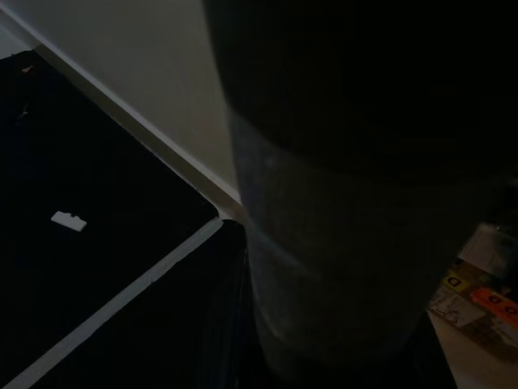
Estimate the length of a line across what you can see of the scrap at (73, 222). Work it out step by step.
Actual size ≈ 7.9 cm
Edges: (54, 214), (85, 227)
Size in the image = √((85 - 54)² + (227 - 214)²) = 34 px
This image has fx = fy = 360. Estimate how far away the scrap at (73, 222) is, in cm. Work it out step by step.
Distance from the camera = focal length · actual size / size in the image = 360 · 7.9 / 34 = 83.6 cm
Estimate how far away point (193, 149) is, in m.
0.790
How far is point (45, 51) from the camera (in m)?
1.027
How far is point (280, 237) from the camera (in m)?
0.055
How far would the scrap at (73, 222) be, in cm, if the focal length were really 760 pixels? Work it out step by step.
Distance from the camera = focal length · actual size / size in the image = 760 · 7.9 / 34 = 176.6 cm
